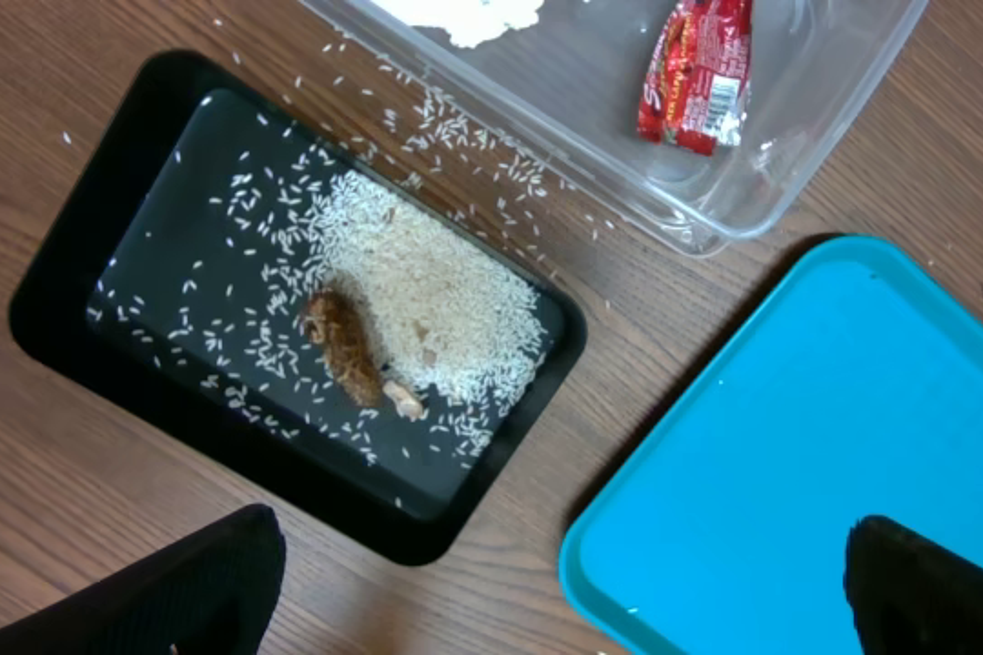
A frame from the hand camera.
the black tray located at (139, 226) left or right of hand: Left.
end effector to the black tray axial: 26.0 centimeters.
